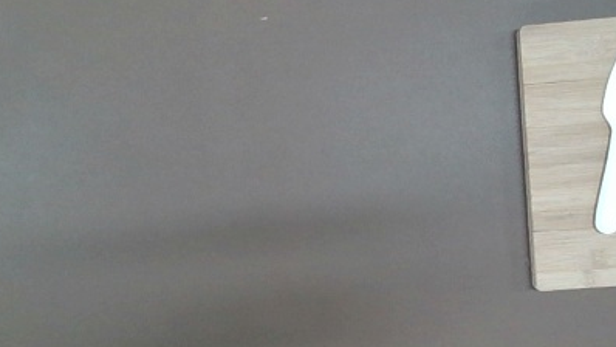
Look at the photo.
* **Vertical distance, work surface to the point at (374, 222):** 0.0cm
